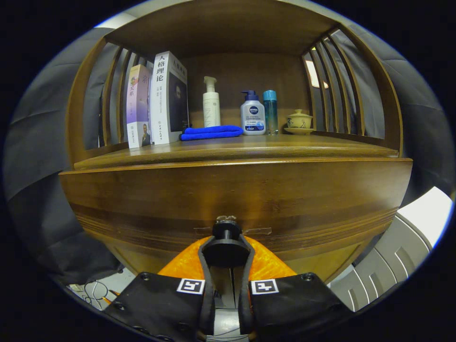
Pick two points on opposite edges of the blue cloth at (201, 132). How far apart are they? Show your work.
True size ≈ 13.7 cm
Edges: (180, 134), (242, 129)
Apparent size = √((242 − 180)² + (134 − 129)²) = 62 px
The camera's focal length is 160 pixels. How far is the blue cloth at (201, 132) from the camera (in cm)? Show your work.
Depth = focal length × true size ÷ apparent size = 160 × 13.7 ÷ 62 = 35.4 cm
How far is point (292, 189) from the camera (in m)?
0.148
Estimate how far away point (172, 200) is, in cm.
15.8
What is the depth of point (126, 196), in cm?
16.1
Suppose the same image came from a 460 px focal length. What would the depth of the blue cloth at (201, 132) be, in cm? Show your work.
Depth = focal length × true size ÷ apparent size = 460 × 13.7 ÷ 62 = 101.6 cm
